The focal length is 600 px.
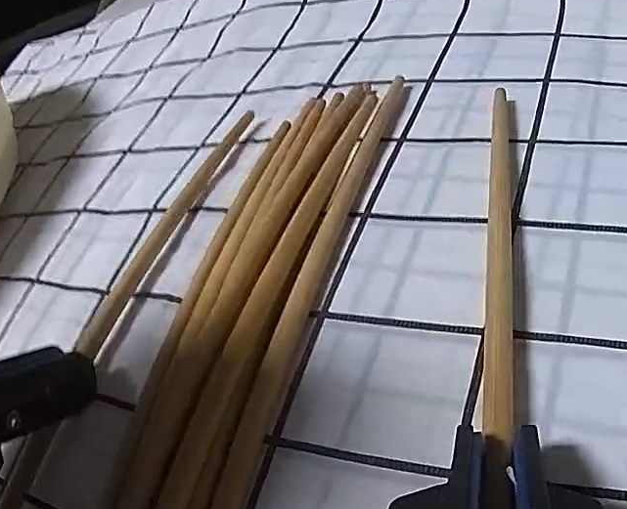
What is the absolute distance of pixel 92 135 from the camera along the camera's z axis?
31.2 cm

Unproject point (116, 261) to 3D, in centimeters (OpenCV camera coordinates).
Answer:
(-7.7, 0.1, 22.5)

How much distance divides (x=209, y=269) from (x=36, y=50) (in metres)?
0.399

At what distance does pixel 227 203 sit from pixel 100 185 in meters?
0.086

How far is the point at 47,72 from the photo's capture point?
0.433 metres

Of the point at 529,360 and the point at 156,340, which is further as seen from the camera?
the point at 156,340

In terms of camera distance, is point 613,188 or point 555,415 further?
point 613,188

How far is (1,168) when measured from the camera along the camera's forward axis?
11.46 inches

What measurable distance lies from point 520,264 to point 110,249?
6.18 inches

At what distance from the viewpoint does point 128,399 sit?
17.5cm

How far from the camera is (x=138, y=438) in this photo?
0.162 m

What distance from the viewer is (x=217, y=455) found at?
14.9cm

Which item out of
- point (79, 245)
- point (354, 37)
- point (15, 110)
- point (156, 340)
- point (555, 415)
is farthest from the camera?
point (15, 110)

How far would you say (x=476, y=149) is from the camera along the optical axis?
0.196m

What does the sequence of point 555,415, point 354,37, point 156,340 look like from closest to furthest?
point 555,415 → point 156,340 → point 354,37

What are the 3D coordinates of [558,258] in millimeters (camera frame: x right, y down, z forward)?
(66, 1, 154)

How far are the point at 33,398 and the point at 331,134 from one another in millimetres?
138

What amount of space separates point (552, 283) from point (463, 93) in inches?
3.97

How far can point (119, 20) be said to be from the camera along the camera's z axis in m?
0.419

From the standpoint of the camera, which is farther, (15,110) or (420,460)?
(15,110)

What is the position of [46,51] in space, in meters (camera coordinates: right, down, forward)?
(-0.240, -0.173, 0.464)

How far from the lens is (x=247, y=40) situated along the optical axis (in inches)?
12.51

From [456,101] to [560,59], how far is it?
4.9 cm
